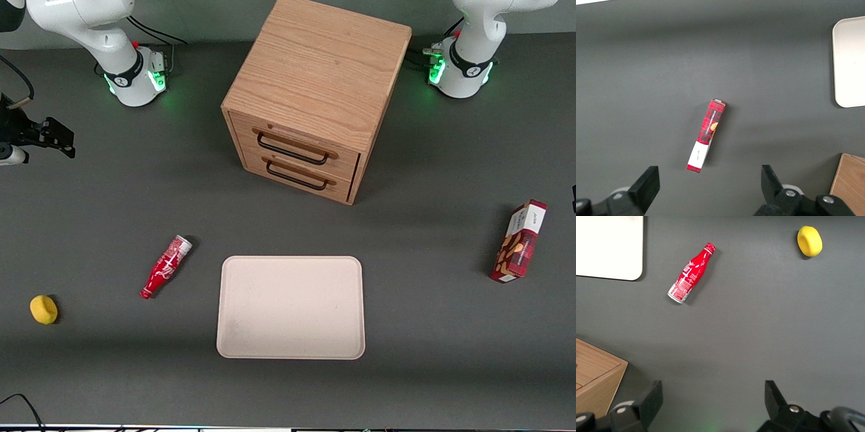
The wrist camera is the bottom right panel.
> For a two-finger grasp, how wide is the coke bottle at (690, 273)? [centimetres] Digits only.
5
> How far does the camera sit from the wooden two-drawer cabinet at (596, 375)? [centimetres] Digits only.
43
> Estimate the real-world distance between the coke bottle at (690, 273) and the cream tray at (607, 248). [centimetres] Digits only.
27
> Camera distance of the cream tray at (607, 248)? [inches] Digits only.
20
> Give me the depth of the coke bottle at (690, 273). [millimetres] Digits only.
481
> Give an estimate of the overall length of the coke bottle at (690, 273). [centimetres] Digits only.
19
